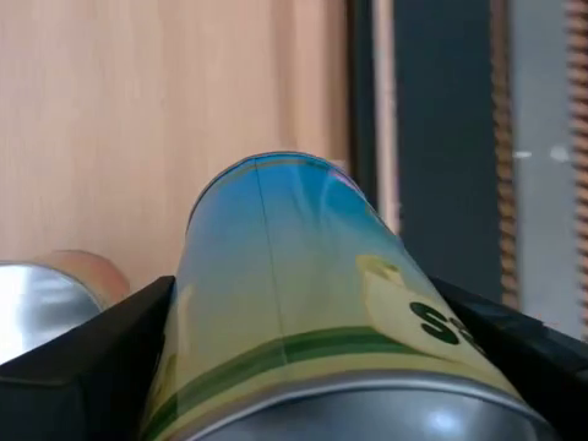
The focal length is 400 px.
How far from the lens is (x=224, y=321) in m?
0.068

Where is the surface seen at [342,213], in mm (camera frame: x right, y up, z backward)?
(12, 2, -98)

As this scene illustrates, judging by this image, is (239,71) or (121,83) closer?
(121,83)

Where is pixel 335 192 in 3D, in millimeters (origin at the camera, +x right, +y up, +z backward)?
(11, 7, -107)

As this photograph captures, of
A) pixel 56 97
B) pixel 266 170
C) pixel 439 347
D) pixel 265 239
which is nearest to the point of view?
pixel 439 347

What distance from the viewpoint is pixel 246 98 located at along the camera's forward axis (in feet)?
0.820

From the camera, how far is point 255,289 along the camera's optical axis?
73mm

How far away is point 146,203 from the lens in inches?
8.96

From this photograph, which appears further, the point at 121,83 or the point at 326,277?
the point at 121,83

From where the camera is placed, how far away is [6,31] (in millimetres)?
207

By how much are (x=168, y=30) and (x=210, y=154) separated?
0.262ft

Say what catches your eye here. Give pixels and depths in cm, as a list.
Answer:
- blue-and-yellow can [304, 306]: 6.7 cm

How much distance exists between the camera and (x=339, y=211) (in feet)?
0.321

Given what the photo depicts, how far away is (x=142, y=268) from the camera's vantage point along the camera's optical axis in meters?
0.226

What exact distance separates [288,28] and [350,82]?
2.58 inches

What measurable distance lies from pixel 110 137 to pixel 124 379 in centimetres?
18.7

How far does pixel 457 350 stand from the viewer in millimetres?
66

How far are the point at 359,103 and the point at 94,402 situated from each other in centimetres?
28.5
